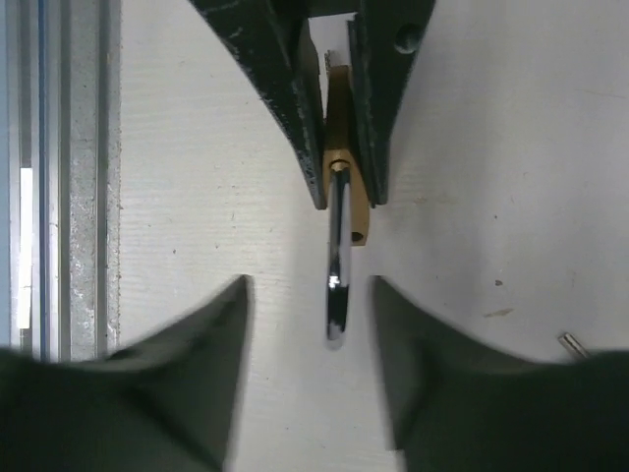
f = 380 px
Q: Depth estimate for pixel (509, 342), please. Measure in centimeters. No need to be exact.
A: Looking through the camera, pixel (509, 342) is about 20 centimeters away.
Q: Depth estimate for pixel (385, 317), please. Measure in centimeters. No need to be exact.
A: Looking through the camera, pixel (385, 317) is about 11 centimeters away.
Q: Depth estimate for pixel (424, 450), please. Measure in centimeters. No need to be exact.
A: Looking through the camera, pixel (424, 450) is about 8 centimeters away.
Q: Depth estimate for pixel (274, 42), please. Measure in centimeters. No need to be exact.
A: Looking through the camera, pixel (274, 42) is about 10 centimeters away.
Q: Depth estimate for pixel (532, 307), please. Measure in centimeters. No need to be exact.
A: Looking through the camera, pixel (532, 307) is about 20 centimeters away.
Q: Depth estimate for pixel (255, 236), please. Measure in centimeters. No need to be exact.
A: Looking through the camera, pixel (255, 236) is about 23 centimeters away.
